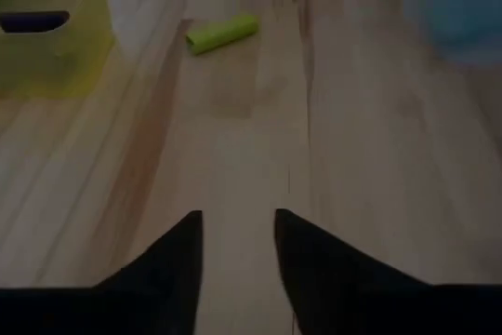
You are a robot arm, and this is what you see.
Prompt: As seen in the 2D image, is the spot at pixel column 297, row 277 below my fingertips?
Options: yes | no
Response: yes

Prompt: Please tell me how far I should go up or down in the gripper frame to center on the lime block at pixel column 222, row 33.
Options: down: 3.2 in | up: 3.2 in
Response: up: 3.2 in

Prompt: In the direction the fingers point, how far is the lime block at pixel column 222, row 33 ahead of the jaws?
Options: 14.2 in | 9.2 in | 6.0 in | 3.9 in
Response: 9.2 in

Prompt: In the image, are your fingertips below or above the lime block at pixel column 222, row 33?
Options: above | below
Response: below

